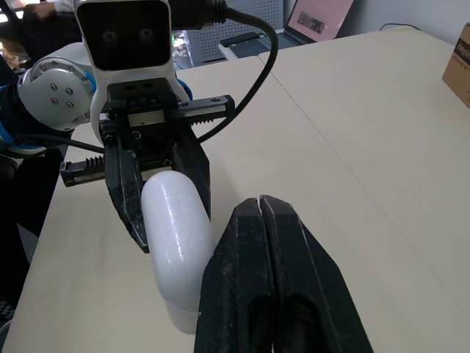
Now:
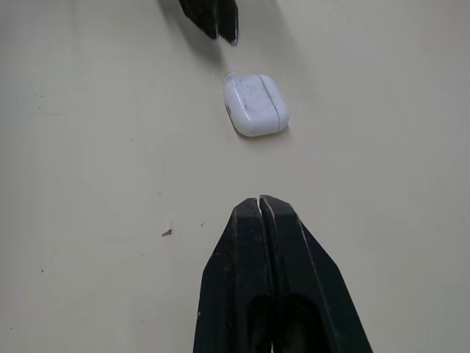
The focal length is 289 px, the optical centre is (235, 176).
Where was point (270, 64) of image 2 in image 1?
hidden
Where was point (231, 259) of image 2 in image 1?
on the gripper
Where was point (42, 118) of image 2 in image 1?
out of view
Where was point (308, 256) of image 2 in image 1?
on the gripper
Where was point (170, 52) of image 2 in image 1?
hidden
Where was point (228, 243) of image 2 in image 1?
on the gripper
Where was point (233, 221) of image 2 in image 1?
on the gripper
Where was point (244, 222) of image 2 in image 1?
on the gripper
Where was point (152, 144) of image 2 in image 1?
out of view
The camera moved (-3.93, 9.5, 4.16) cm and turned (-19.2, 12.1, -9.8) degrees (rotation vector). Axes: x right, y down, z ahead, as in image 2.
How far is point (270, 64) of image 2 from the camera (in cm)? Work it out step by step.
Same point in image 1: hidden, so can't triangulate
Depth ≈ 25.5 cm
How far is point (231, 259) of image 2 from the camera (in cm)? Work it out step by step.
Same point in image 1: it moves with the camera, so can't triangulate
Depth ≈ 6.7 cm
